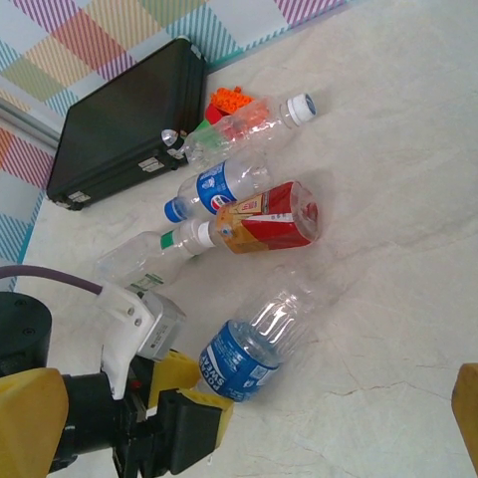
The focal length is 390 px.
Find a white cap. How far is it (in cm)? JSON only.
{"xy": [302, 109], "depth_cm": 42.5}
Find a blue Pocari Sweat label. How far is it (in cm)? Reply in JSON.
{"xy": [231, 372], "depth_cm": 32.1}
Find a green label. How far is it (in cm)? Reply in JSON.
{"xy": [167, 239], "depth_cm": 46.0}
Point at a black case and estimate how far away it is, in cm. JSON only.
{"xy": [112, 148], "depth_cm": 57.7}
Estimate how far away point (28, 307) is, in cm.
24.7
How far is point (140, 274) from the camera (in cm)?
46.8
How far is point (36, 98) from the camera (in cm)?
77.9
